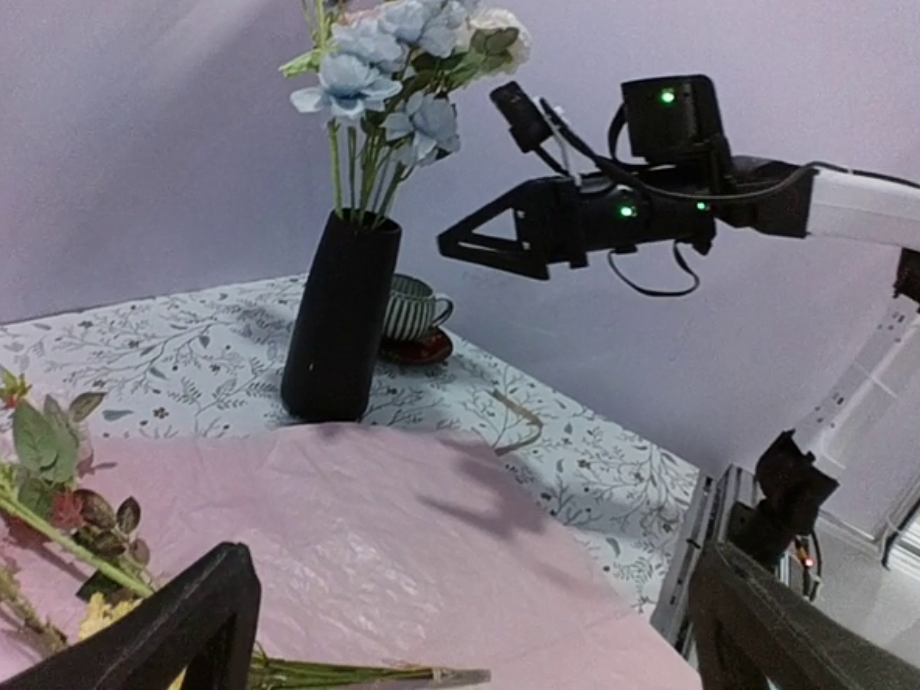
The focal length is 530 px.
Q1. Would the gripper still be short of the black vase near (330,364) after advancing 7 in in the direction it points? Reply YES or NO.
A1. YES

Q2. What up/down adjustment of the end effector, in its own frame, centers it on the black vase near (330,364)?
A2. down by 6.9 in

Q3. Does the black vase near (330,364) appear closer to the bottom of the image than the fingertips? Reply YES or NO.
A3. NO

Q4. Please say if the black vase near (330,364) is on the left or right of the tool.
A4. left

